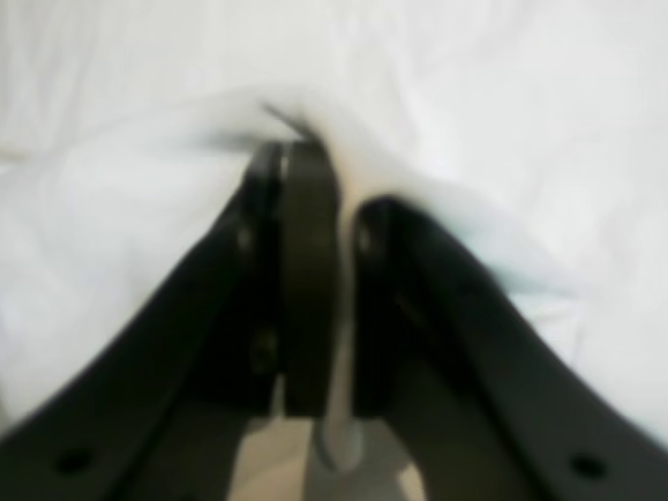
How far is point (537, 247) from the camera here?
173 millimetres

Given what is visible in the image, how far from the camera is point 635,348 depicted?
0.524ft

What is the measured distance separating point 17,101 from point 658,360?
0.283 metres

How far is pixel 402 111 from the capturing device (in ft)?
0.654

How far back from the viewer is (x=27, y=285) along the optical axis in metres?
0.241

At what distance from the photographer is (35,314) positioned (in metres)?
0.240

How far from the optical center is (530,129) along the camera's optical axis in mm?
180

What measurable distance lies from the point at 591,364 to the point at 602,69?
0.261ft

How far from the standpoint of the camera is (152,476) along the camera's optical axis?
2.43 inches

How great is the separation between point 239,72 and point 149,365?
7.12 inches

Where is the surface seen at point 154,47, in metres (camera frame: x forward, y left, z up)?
(0.256, 0.073, 0.083)

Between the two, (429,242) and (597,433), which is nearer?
(597,433)

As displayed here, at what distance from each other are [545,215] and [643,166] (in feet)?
0.089

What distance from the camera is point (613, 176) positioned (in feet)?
0.552

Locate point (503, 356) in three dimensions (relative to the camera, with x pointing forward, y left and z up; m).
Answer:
(0.072, -0.019, -0.012)

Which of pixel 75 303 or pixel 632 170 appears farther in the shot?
pixel 75 303

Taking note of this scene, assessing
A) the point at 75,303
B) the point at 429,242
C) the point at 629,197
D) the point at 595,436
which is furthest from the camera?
the point at 75,303

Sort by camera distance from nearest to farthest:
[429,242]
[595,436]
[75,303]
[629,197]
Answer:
[595,436] → [429,242] → [629,197] → [75,303]

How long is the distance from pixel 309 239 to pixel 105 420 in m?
0.041

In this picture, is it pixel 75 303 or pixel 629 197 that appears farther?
pixel 75 303

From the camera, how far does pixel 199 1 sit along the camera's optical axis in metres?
0.249

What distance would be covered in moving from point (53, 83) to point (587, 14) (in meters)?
0.225

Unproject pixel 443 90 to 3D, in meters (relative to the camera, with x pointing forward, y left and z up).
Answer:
(0.194, -0.034, 0.049)
